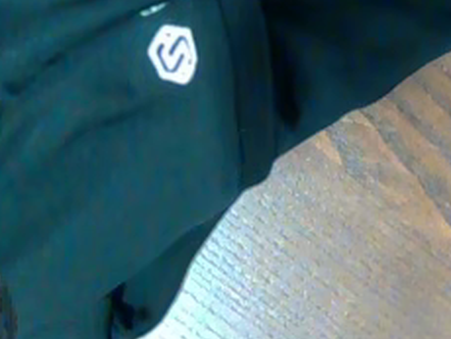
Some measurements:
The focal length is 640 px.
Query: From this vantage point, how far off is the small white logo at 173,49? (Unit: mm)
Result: 209 mm
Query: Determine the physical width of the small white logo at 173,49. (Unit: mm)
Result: 16 mm
